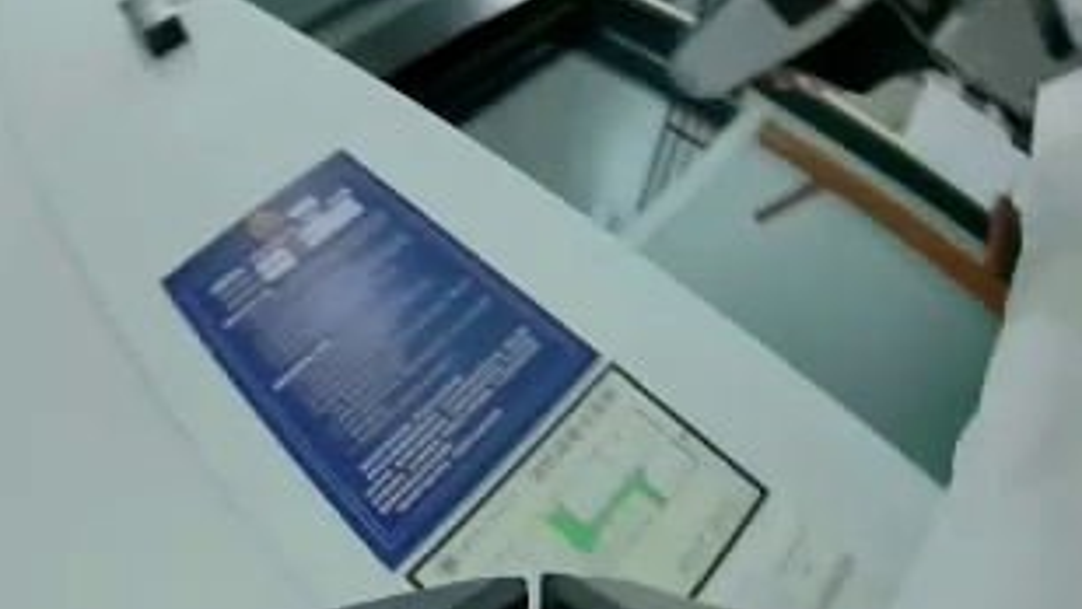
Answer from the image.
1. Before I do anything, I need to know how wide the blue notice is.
29.0 cm.
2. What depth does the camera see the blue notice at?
54.6 cm.
